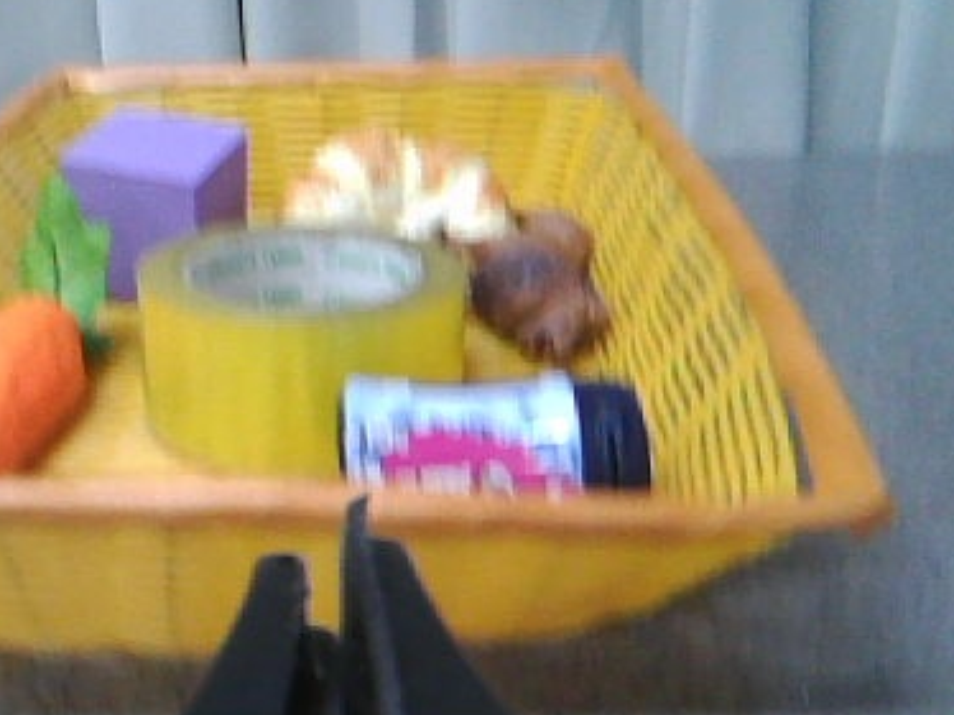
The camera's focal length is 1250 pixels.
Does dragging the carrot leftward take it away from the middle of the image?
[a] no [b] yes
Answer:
b
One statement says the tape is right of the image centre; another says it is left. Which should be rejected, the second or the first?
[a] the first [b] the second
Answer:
a
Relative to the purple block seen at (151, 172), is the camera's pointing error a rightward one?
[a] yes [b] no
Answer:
a
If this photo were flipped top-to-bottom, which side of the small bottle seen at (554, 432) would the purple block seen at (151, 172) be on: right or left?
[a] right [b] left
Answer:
b
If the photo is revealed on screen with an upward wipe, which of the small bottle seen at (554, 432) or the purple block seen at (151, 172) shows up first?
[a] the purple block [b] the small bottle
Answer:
b
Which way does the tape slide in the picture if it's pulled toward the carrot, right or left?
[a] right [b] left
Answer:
b
